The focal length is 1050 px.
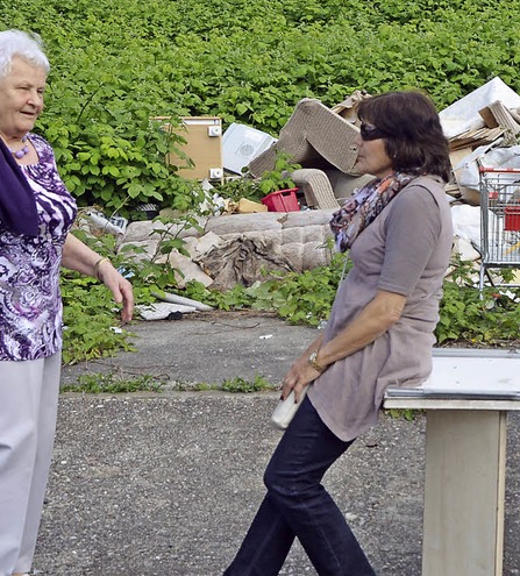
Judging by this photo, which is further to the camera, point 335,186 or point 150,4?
point 150,4

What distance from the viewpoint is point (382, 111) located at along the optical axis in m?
3.13

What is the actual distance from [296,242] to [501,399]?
19.5 ft

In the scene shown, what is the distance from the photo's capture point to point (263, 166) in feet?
36.4

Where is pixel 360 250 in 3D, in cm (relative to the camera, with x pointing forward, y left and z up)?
(315, -30, 11)

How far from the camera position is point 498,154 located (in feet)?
33.7

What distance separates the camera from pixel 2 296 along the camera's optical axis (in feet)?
10.9

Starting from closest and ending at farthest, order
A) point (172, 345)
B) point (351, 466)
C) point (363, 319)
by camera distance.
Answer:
point (363, 319) < point (351, 466) < point (172, 345)

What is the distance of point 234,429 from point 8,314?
236cm

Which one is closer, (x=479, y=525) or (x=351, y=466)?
(x=479, y=525)

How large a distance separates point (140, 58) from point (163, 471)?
983 cm

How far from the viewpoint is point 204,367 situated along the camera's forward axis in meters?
6.67

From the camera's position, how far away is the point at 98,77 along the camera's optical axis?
11.1m

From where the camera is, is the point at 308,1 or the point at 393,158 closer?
the point at 393,158

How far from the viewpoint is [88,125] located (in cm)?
1013

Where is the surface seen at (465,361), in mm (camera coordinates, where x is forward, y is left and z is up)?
(3479, -688, -245)

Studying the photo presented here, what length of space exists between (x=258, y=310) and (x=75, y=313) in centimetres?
153

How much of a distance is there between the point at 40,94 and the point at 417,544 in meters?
2.24

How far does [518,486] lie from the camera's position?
4.70m

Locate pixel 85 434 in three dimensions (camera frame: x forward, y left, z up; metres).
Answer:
(5.49, 0.91, -0.76)

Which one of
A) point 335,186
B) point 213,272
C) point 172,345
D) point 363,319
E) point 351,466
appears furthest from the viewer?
point 335,186

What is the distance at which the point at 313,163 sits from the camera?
11110 millimetres

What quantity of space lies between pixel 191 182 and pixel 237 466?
17.6ft
